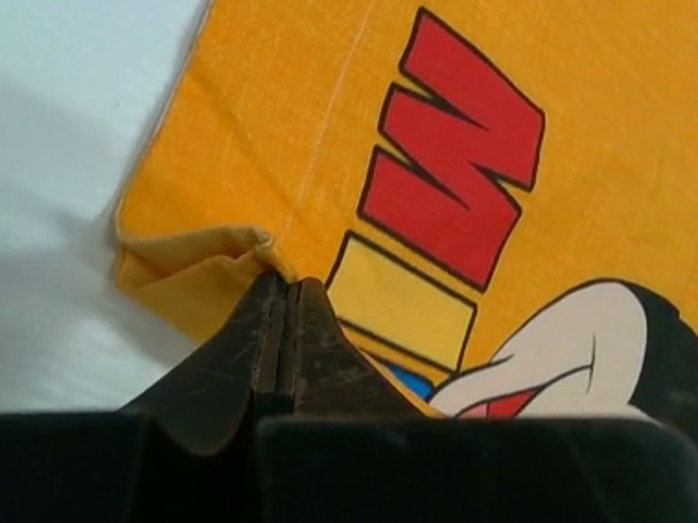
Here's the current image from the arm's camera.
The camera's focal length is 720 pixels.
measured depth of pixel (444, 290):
24.8 centimetres.
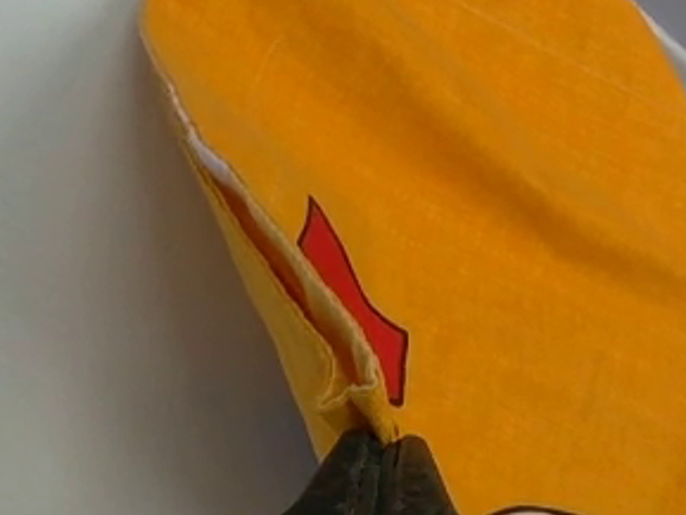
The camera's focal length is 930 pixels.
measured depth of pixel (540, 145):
40.2 centimetres.
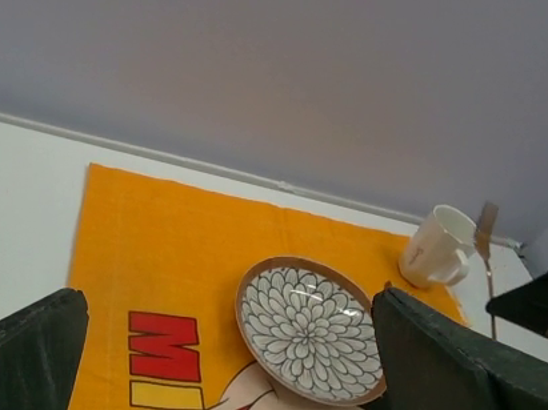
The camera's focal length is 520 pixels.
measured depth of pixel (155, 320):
53.9 centimetres.
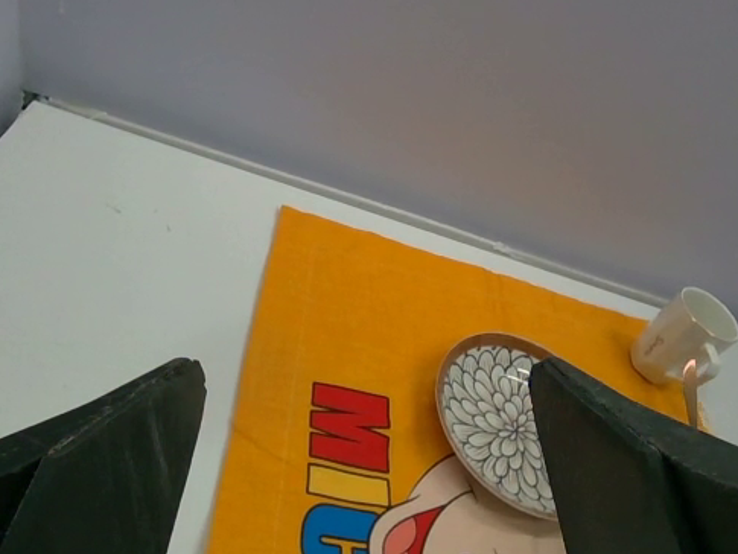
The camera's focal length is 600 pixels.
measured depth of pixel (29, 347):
46.8 centimetres.
